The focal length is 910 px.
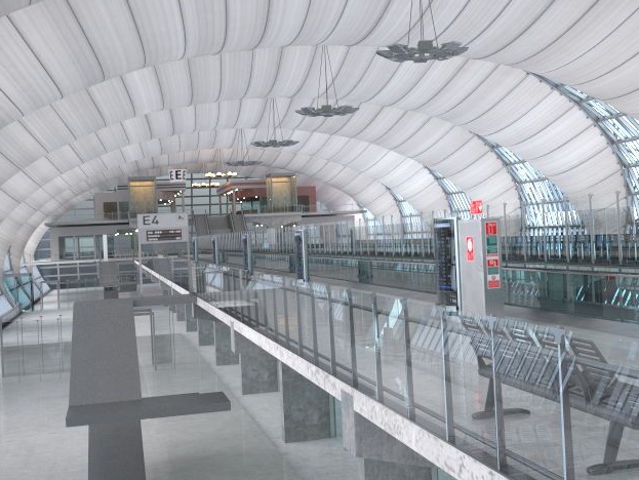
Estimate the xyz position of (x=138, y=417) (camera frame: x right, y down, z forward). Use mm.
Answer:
(-4027, 3988, 20853)

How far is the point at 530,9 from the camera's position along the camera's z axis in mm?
44392

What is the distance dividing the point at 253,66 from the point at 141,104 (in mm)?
7977

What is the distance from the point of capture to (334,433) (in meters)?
30.1

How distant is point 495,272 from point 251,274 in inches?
178

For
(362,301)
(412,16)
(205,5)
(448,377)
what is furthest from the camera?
(412,16)

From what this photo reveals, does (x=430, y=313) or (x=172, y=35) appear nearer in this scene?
(x=430, y=313)

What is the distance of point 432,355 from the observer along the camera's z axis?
7311 millimetres

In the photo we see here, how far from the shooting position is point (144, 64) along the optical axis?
4542 cm

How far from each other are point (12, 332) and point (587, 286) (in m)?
38.4

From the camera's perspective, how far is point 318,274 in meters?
33.0

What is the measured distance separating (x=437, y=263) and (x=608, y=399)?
488 inches

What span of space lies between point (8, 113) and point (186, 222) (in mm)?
17518

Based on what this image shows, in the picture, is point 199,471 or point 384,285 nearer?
point 384,285

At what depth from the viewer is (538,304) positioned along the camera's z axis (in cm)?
1576

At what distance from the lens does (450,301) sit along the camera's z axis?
16.6 m

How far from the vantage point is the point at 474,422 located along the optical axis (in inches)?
256

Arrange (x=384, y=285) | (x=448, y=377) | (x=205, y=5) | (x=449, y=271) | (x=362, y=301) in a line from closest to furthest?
(x=448, y=377) → (x=362, y=301) → (x=449, y=271) → (x=384, y=285) → (x=205, y=5)

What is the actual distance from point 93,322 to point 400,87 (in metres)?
41.9

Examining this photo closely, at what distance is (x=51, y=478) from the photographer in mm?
27039

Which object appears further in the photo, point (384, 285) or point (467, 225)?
point (384, 285)

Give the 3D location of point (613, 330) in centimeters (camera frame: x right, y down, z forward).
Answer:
(434, 134, 1316)

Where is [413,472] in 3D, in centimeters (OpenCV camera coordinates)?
(214, 526, 2059)
